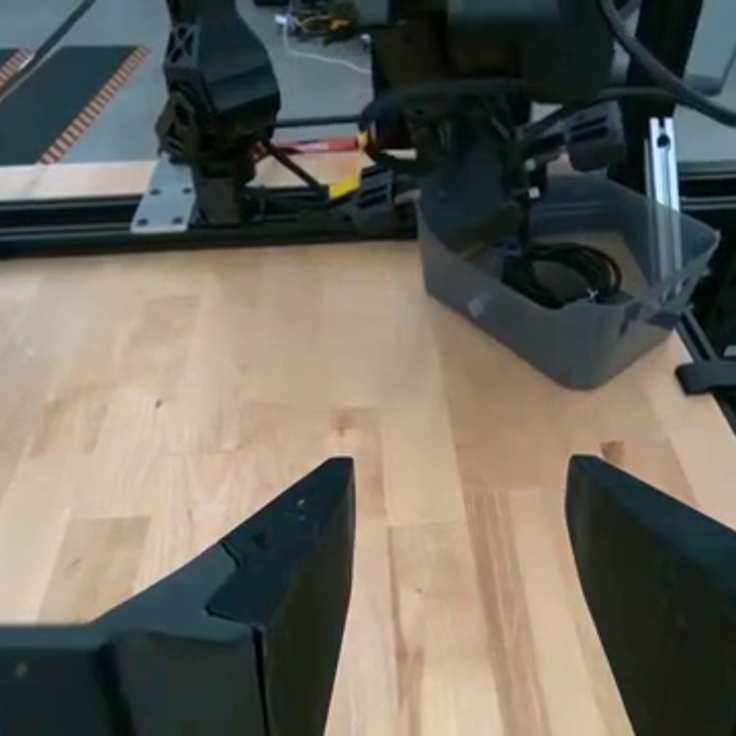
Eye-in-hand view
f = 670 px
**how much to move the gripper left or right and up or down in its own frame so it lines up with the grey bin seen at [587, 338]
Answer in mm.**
110 mm to the right / 68 mm down

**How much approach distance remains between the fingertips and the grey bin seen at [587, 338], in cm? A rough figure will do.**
about 31 cm

